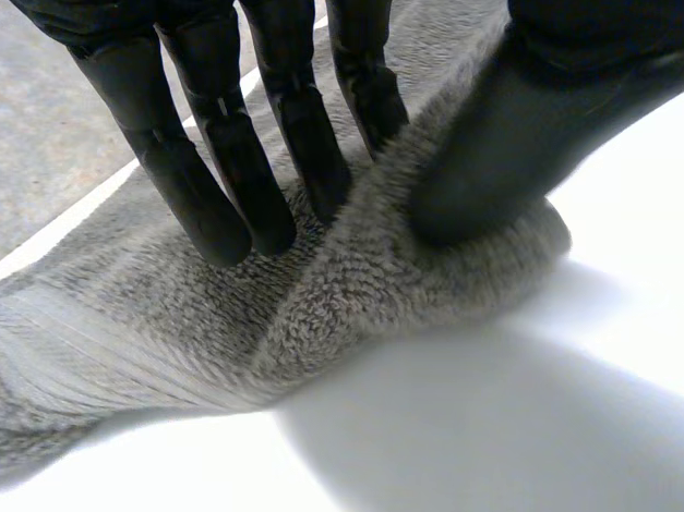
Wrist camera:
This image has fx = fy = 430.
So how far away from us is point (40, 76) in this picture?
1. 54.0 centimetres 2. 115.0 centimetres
1. 54.0 centimetres
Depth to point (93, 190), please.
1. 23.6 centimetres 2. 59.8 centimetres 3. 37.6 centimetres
2. 59.8 centimetres
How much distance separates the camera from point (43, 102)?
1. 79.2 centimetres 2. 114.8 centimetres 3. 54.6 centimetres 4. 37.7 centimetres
3. 54.6 centimetres
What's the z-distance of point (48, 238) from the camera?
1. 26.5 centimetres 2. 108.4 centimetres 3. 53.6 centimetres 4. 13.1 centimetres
3. 53.6 centimetres
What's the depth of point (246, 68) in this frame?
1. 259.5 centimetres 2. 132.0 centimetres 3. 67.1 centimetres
3. 67.1 centimetres
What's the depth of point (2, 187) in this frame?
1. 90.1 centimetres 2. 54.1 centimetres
2. 54.1 centimetres
